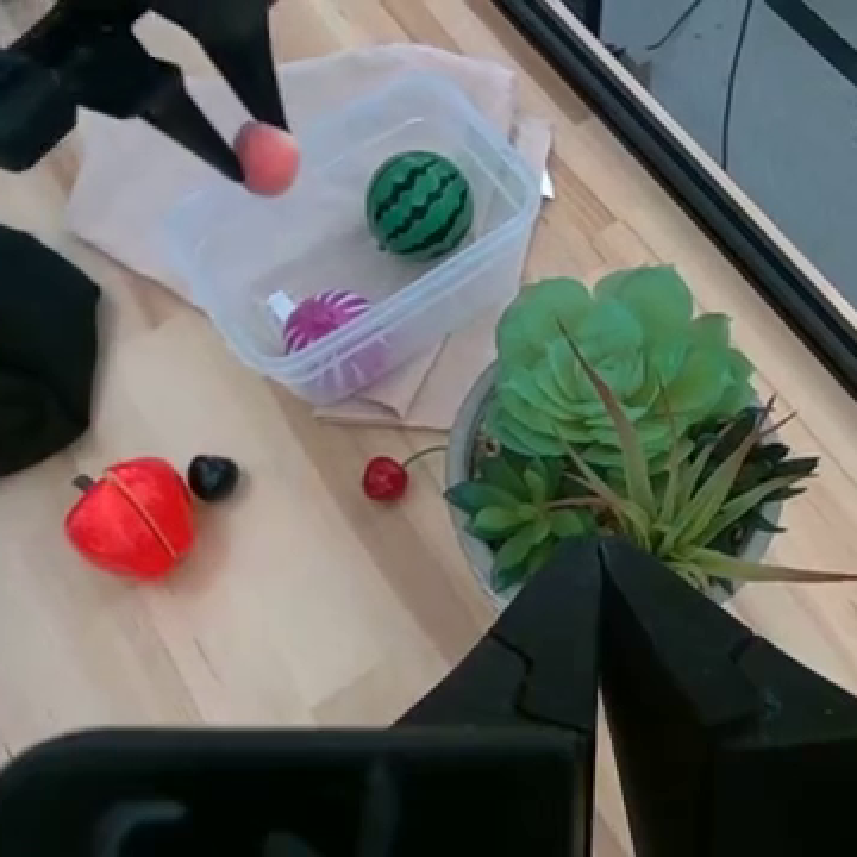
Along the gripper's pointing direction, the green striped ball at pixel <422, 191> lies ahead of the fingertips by 34.0 cm.
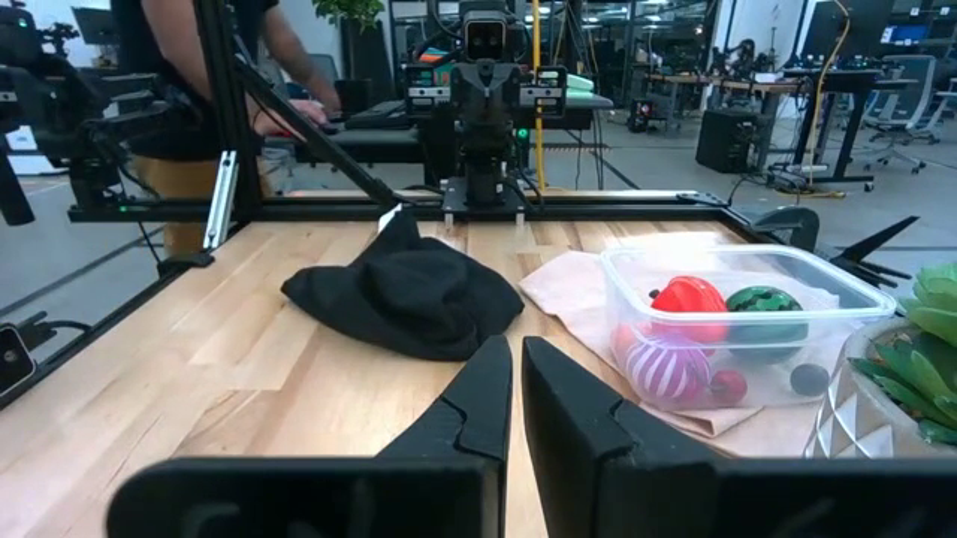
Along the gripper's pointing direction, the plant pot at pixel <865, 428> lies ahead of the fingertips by 4.3 cm.
